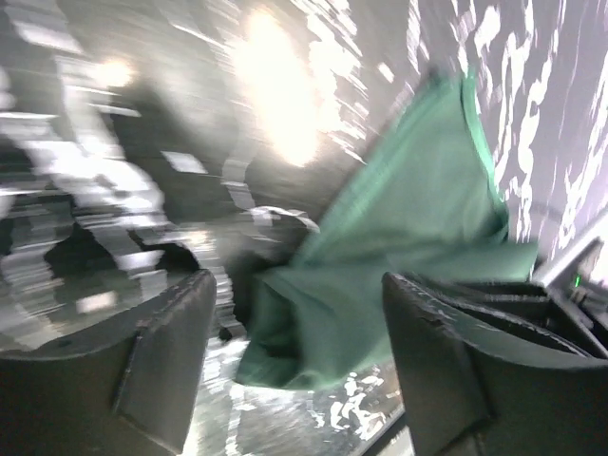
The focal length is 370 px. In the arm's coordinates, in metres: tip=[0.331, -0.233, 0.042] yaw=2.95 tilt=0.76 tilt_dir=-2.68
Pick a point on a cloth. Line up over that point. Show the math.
Cloth: at (423, 211)
Going straight down, the gripper lands at: (262, 251)
Error right in the picture ≈ 0.116 m
Error up in the picture ≈ -0.006 m (measured in the arm's xy plane; from this camera angle, the point appears above the landing spot)
Picture right, in the arm's axes = (cos(yaw), sin(yaw)) = (cos(2.95), sin(2.95)) = (-0.982, 0.190)
Picture up, in the arm's axes = (-sin(yaw), cos(yaw)) = (-0.190, -0.982)
Move = error right * picture right + error up * picture up = 0.116 * (-0.982, 0.190) + (-0.006) * (-0.190, -0.982) = (-0.113, 0.028) m
Target = tip + move = (0.331, -0.233) + (-0.113, 0.028) = (0.218, -0.205) m
Length of the move = sqrt((-0.113)^2 + 0.028^2) = 0.116 m
Lined up already (within 0.02 m)? 0.116 >= 0.02, so no
